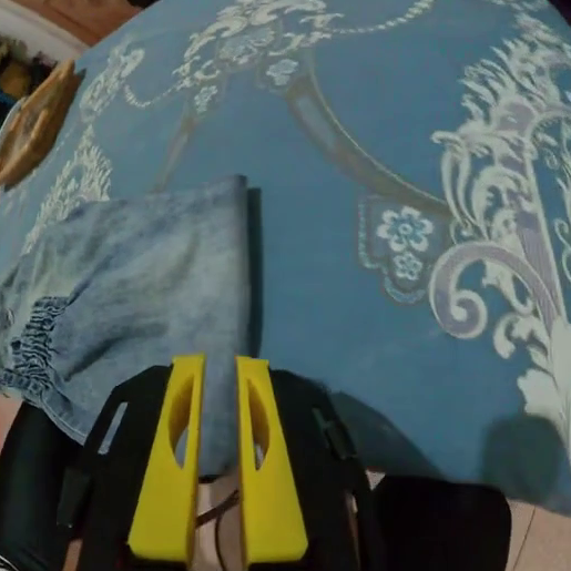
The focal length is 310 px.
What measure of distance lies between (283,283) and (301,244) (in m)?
0.042

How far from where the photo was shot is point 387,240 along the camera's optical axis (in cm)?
28.0

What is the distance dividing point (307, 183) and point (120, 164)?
1.302ft

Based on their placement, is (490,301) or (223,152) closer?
(490,301)

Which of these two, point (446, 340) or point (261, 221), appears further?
point (261, 221)

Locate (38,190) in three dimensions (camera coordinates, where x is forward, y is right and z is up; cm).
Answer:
(71.6, -68.5, 32.9)

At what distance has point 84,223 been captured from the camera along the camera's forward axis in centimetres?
44.0

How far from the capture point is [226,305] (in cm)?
27.9

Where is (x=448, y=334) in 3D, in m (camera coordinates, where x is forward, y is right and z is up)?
(0.234, 0.132, -0.032)

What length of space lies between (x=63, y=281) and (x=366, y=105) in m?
0.500

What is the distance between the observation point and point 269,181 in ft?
1.165

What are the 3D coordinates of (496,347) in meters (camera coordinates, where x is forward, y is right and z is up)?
(0.217, 0.168, -0.037)

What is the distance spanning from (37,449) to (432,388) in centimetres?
55.4

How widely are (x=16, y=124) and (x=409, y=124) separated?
4.815 ft

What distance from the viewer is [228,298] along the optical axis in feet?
0.917

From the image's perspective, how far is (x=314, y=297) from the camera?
28.8 centimetres

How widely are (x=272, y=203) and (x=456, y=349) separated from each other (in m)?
0.230

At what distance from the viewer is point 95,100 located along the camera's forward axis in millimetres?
705

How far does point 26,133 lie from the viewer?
820mm

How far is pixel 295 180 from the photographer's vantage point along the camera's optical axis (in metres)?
0.341

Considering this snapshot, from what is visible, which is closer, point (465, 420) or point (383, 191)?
point (465, 420)
